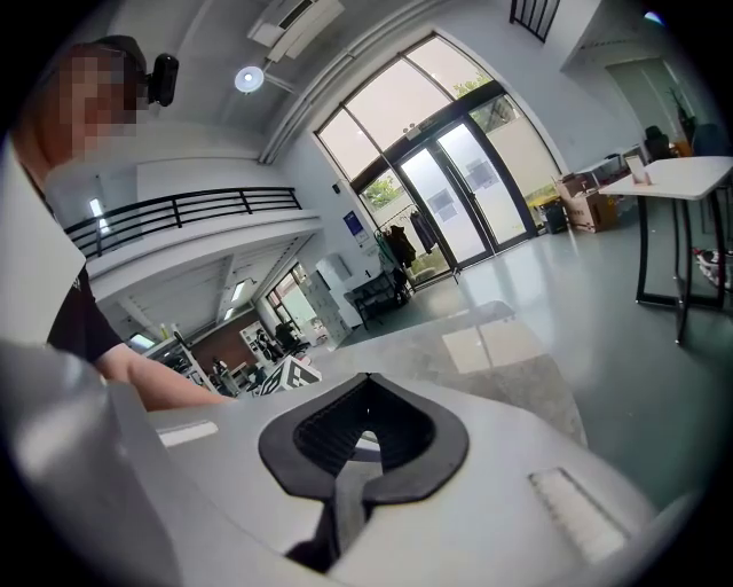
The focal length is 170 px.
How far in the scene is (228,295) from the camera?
12.344ft

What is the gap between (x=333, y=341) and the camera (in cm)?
441.8

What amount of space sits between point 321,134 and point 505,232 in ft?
14.392

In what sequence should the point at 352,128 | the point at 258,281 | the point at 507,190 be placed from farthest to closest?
the point at 258,281
the point at 352,128
the point at 507,190

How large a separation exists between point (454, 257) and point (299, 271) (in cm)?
429.7

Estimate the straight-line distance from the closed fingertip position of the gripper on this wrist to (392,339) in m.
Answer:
0.571

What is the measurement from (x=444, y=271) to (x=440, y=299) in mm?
961

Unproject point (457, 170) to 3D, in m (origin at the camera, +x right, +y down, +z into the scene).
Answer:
(1.501, -2.048, 2.437)

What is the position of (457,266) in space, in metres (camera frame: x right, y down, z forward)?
(1.673, -0.439, 3.087)

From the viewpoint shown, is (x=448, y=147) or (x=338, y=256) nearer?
(x=448, y=147)

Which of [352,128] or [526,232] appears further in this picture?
[352,128]

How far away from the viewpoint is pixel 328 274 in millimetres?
3746

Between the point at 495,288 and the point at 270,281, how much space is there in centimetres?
605.2

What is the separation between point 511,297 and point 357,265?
113.06 inches

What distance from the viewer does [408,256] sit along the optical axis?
2946mm

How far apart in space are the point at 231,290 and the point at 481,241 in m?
5.616

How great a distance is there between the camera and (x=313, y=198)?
3575 millimetres

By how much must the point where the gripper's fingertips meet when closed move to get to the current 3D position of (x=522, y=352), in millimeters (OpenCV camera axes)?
(330, 80, 176)

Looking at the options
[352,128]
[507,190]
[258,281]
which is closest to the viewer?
[507,190]

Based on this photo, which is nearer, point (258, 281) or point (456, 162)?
point (456, 162)

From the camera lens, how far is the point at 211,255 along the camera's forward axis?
6.431ft

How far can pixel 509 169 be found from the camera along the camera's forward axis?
2.010m

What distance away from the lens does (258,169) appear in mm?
3167

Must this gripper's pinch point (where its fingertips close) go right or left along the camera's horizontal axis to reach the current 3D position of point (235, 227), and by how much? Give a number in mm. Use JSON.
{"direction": "left", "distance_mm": 2109}

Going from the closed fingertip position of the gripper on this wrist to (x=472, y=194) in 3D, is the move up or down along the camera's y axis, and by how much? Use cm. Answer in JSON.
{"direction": "up", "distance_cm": 168.5}

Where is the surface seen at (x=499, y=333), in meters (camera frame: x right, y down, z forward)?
(0.326, 0.109, 0.368)

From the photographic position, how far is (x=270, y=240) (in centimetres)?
284.3
